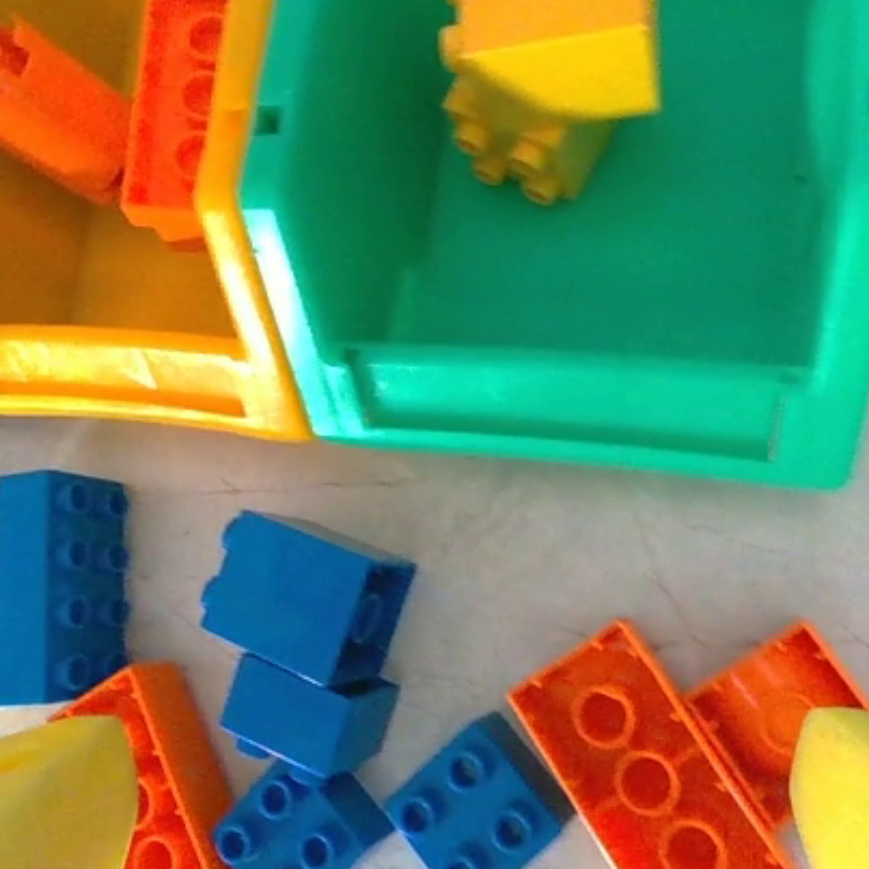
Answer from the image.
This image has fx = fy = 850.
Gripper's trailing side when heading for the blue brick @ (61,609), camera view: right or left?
Right

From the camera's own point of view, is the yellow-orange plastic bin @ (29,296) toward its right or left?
Left

